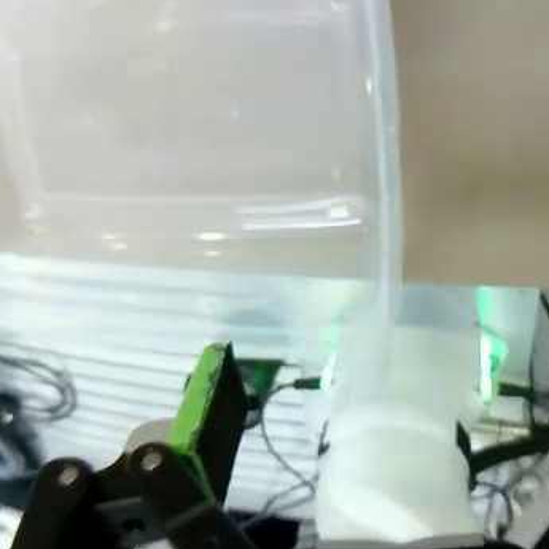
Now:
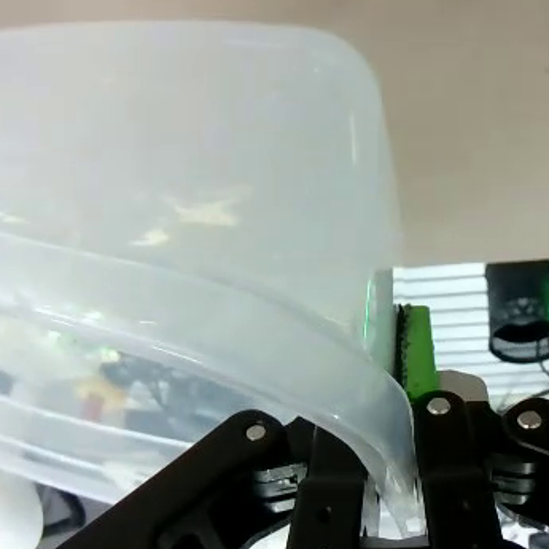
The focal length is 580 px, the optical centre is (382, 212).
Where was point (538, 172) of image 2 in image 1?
[149, 158]
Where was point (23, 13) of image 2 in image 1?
out of view
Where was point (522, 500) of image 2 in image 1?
on the gripper
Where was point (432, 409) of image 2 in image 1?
on the gripper
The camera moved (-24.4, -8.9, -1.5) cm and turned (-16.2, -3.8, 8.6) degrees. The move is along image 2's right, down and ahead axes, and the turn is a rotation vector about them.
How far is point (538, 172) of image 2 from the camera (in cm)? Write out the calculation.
In image 1: (149, 158)
Lens distortion: too large to triangulate
Estimated depth ≈ 36.6 cm
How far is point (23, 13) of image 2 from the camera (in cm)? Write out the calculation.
In image 1: out of view, so can't triangulate
Estimated depth ≈ 30.2 cm
